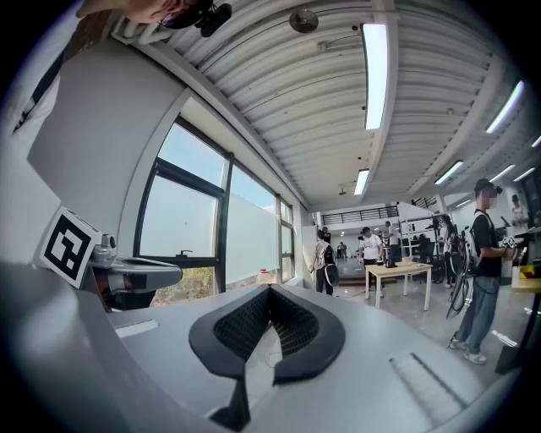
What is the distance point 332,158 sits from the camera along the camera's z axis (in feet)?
7.022

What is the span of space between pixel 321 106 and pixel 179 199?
1.920 metres

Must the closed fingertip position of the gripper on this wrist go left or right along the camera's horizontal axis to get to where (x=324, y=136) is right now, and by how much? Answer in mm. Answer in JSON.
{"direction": "right", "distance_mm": 820}

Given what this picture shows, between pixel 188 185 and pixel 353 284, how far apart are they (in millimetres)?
4419

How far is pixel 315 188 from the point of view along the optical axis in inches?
130.59

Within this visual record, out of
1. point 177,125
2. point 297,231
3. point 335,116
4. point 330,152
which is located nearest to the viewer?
point 177,125

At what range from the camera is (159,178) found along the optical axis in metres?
0.897

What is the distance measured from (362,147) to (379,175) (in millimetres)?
1279

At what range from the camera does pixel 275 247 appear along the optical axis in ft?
9.064

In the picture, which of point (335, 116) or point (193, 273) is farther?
point (335, 116)

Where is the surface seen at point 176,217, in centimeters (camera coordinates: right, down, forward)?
(-87.4, -2.7, 102.1)

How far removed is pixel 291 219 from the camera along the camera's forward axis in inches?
146.45

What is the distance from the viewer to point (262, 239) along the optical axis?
2328 mm

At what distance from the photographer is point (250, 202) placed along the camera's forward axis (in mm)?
2136

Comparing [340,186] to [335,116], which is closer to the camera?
[335,116]

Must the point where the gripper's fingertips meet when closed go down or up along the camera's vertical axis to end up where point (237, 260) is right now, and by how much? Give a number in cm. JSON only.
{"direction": "down", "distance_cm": 50.3}

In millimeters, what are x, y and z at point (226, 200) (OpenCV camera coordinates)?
(-552, -253, 1511)

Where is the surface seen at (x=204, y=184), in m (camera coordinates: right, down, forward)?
(-0.724, -0.393, 1.283)

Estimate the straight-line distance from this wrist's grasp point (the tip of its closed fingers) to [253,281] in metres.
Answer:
2.035

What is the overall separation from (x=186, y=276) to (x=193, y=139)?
149.7 centimetres

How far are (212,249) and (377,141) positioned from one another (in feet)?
9.032

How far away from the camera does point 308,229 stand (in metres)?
3.396

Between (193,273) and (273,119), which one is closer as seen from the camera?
(193,273)

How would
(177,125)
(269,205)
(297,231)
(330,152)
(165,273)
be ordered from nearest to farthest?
1. (165,273)
2. (177,125)
3. (330,152)
4. (269,205)
5. (297,231)

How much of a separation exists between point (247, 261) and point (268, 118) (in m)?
2.039

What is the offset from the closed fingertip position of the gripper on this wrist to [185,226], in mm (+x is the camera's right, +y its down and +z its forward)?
(-817, 1, 992)

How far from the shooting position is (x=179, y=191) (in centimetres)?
107.2
